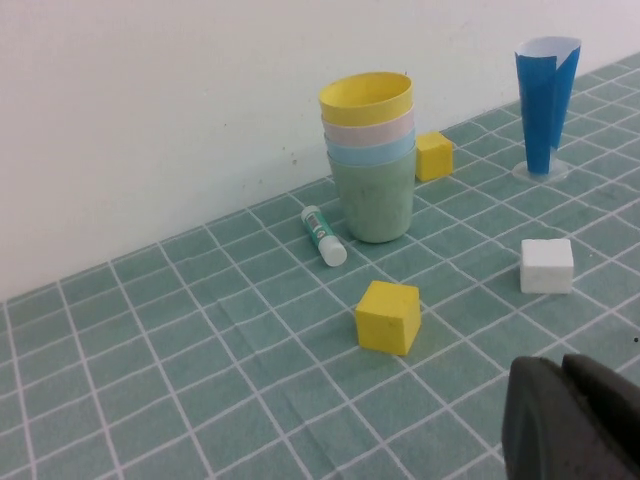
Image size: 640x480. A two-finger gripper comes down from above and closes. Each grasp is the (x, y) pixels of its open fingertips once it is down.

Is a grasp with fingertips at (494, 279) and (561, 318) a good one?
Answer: No

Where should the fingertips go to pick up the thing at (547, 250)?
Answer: [[504, 274], [585, 275]]

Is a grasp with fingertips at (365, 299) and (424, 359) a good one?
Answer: Yes

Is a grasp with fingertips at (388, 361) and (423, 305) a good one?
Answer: Yes

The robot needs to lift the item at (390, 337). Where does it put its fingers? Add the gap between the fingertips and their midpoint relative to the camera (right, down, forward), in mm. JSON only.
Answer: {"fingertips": [[353, 321], [429, 336]], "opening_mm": 58, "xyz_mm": [49, 59, 435]}

